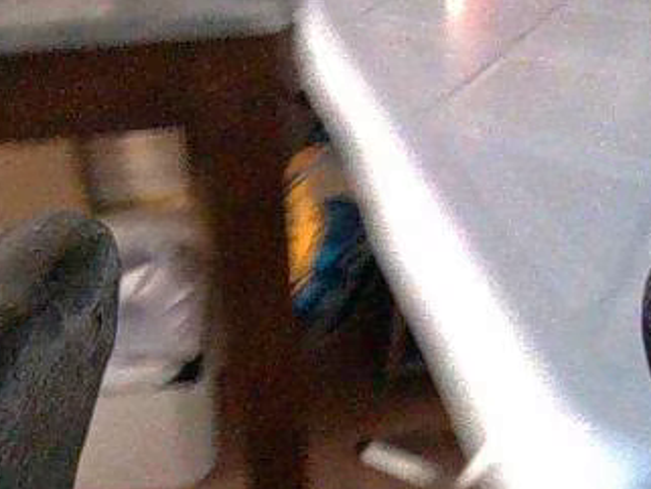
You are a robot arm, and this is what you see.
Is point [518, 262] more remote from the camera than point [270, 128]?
nope
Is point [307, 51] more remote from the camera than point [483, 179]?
yep
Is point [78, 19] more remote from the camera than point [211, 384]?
nope
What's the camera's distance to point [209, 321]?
about 41.1 in
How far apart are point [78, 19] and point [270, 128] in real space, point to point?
about 6.4 in
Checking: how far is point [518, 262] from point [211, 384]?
about 32.5 in
